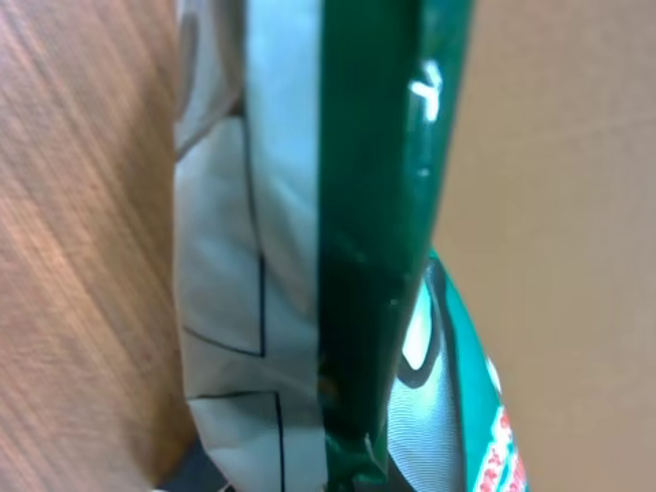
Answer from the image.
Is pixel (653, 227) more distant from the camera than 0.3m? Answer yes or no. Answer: No.
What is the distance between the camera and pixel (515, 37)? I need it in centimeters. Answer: 18.4
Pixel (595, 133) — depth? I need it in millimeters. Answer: 183
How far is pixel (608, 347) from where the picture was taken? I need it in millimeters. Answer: 227
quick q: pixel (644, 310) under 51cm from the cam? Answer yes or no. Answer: Yes.
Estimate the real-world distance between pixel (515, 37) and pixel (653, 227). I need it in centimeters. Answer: 9.8
